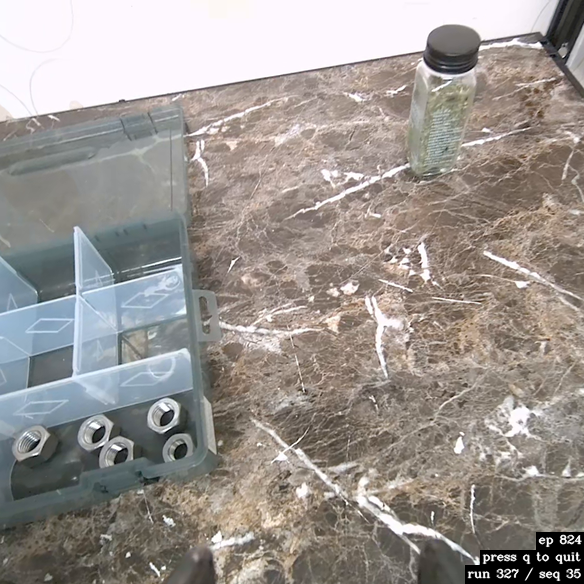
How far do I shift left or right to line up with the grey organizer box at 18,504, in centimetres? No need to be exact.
17 left
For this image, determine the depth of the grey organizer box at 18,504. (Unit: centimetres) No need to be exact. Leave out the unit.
22
